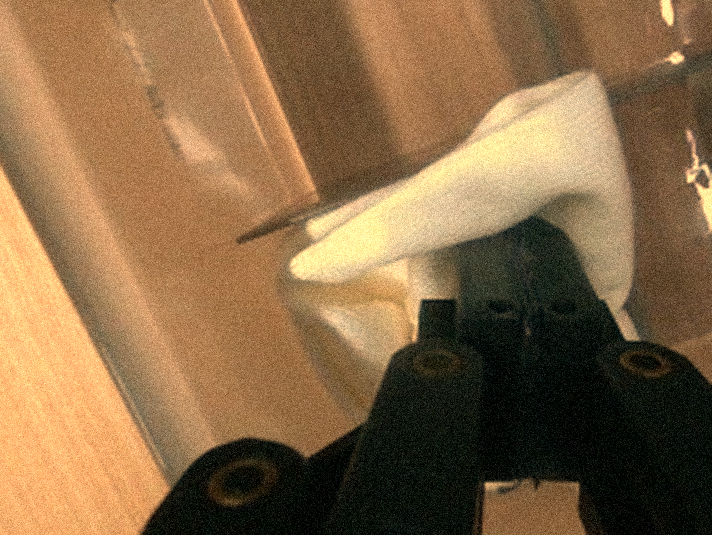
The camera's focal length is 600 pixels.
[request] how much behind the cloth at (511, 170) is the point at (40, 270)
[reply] about 7.1 centimeters
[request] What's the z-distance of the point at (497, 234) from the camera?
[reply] about 10.3 centimeters
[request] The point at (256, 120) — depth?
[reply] about 14.7 centimeters
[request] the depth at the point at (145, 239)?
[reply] about 15.8 centimeters
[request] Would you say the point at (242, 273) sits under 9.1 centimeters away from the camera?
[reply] no
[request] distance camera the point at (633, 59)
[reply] about 13.2 centimeters
